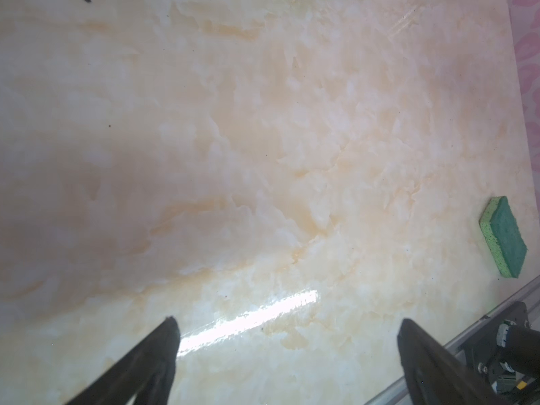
lateral move to align with the green sponge: right: 13.8 inches
the green sponge forward separation from the gripper tips along the tool axis: 10.1 inches
